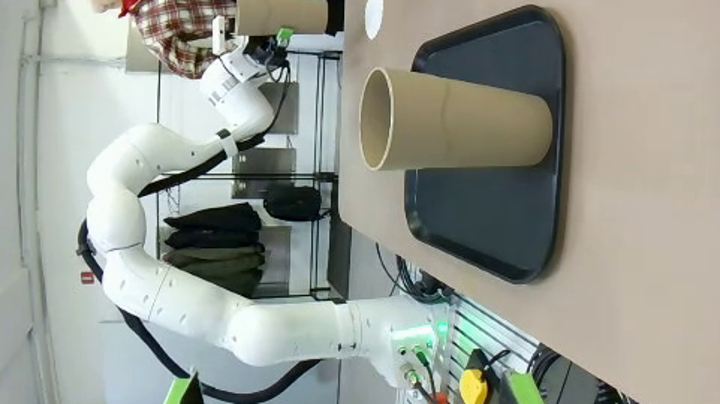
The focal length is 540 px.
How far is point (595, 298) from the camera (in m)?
0.405
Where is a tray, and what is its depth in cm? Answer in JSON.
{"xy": [490, 216], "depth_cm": 56.4}
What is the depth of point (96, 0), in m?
2.069
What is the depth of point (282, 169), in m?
4.197
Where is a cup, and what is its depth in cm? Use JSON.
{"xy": [419, 118], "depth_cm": 40.6}
